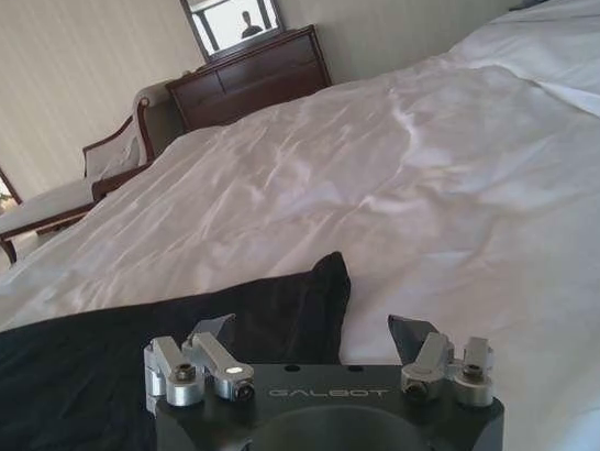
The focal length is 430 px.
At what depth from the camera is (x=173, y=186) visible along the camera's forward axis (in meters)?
1.036

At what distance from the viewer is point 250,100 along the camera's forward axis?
3.153 meters

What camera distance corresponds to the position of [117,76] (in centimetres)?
360.8

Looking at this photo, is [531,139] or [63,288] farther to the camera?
[63,288]

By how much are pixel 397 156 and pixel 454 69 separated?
0.655 metres

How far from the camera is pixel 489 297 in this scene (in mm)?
347

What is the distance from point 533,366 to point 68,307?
1.950 feet

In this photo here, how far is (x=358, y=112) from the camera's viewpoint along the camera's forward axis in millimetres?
1107

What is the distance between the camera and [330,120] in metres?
1.131

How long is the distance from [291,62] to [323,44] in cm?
52.2

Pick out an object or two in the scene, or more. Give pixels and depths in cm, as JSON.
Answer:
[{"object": "cloth", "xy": [111, 369], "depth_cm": 42.6}]

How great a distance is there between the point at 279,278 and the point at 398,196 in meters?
0.213

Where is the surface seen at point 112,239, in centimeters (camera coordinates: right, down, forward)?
(-36.4, 2.7, 82.9)

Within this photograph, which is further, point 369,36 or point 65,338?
point 369,36

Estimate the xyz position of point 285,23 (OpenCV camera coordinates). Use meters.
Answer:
(-0.117, -1.570, 3.351)

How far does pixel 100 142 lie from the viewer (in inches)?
149.32

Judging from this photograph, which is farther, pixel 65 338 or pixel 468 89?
pixel 468 89

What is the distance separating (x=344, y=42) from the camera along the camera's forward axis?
3.379m
